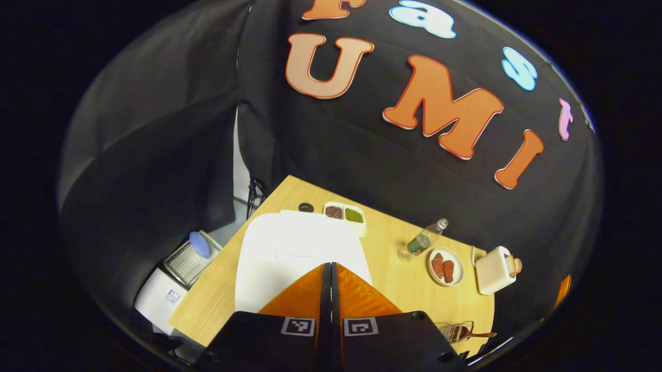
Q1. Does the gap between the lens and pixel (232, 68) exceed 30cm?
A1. yes

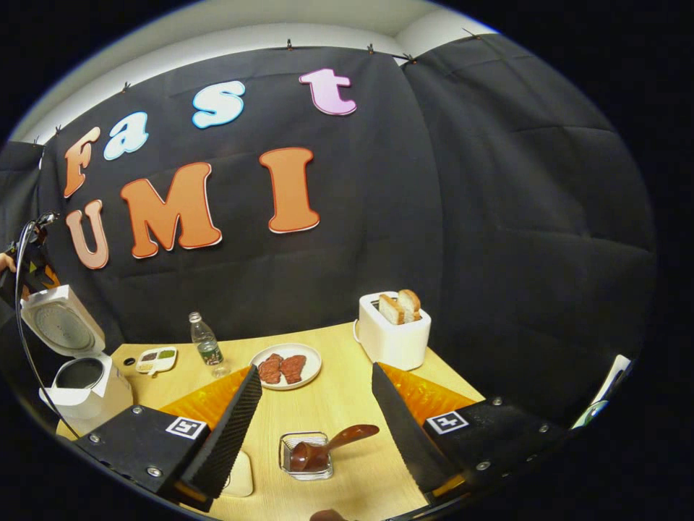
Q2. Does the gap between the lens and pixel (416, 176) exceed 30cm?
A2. yes

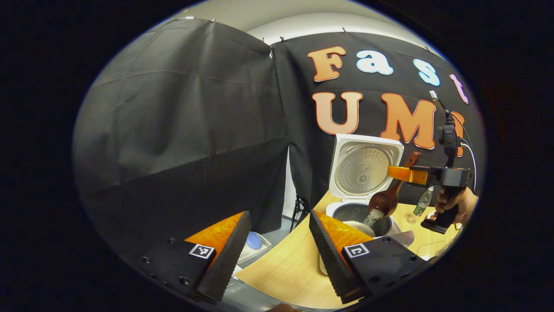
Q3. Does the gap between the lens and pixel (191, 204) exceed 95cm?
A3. no

